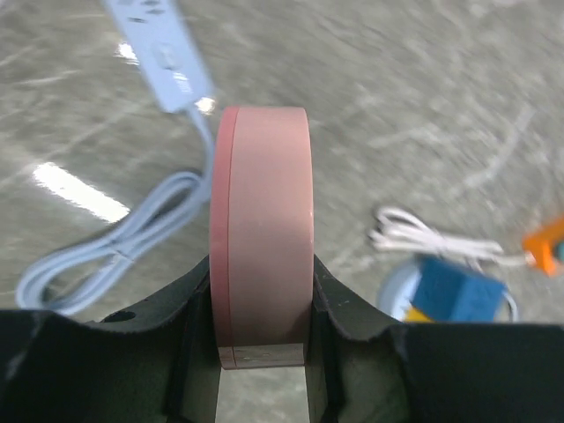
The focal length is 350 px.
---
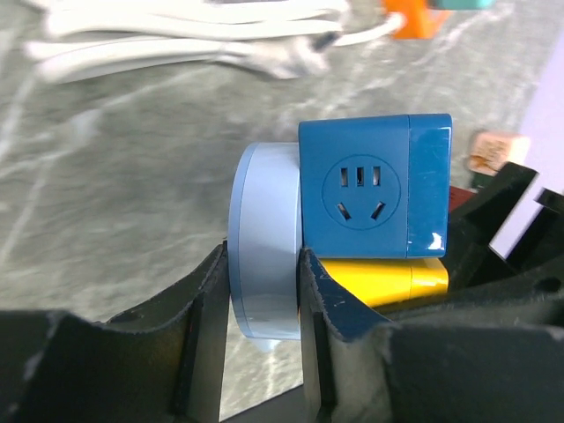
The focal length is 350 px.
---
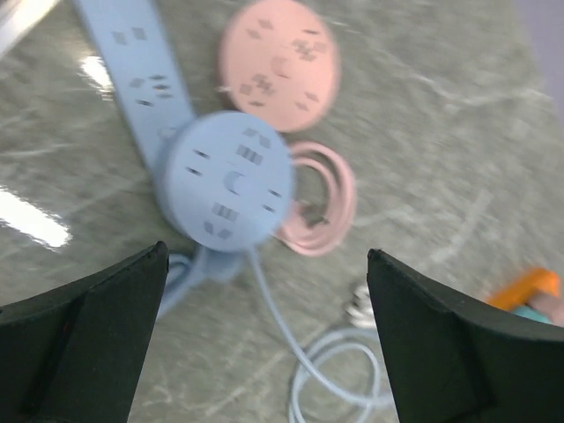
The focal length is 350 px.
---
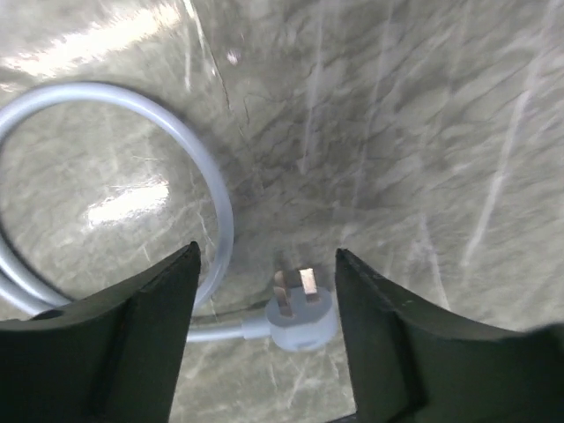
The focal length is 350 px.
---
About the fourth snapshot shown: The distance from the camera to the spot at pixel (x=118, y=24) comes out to 5.2 inches.
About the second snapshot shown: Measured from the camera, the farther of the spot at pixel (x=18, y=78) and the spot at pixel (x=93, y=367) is the spot at pixel (x=18, y=78).
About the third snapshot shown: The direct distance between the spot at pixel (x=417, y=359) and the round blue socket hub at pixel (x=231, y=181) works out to 7.1 inches.
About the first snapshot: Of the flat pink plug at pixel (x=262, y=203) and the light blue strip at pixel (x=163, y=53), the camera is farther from the light blue strip.
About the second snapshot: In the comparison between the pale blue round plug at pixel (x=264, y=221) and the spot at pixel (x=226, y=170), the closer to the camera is the pale blue round plug at pixel (x=264, y=221).
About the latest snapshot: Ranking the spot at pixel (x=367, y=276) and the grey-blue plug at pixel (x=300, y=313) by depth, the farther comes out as the grey-blue plug at pixel (x=300, y=313).
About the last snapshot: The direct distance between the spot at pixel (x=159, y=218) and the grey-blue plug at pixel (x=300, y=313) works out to 3.3 inches.
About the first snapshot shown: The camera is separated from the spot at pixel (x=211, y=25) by 11.3 inches.
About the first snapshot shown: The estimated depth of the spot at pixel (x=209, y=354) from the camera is 4.1 inches.
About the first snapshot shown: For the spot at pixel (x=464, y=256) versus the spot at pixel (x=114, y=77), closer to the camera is the spot at pixel (x=114, y=77).
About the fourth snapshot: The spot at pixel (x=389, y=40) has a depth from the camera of 5.8 inches.
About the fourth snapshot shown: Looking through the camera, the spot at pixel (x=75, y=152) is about 5.9 inches away.
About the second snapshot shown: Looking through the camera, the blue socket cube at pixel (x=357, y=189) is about 5.5 inches away.
